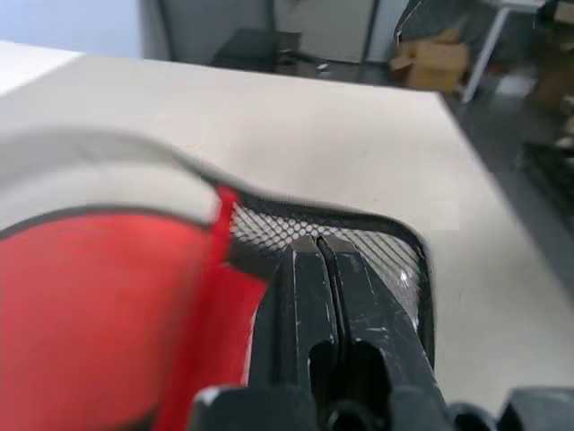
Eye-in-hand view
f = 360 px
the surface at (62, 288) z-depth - 206 millimeters.
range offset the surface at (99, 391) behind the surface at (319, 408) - 107 millimeters.
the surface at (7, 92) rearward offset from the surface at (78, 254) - 231 millimeters.
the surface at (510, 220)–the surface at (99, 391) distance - 348 millimeters.
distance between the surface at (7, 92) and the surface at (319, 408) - 568 millimeters.
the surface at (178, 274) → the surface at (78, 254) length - 65 millimeters.
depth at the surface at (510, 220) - 327 millimeters.
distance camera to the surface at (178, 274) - 216 millimeters.
